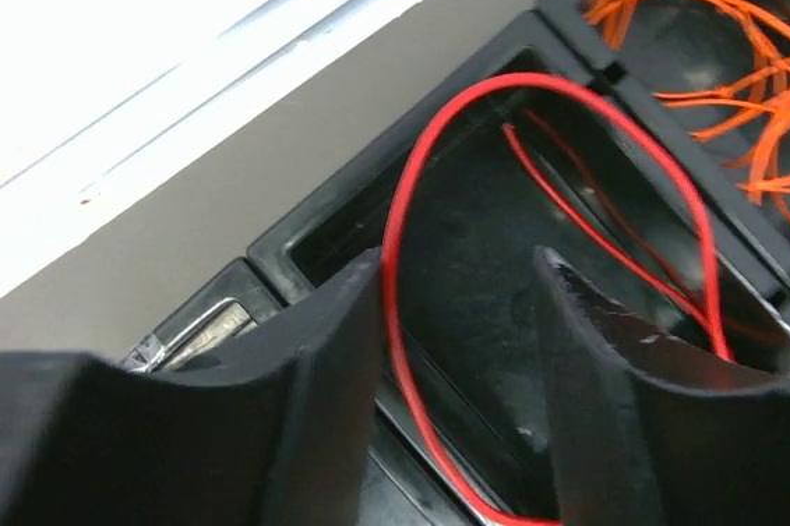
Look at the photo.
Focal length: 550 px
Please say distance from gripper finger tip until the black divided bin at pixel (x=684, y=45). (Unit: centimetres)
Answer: 18.2 cm
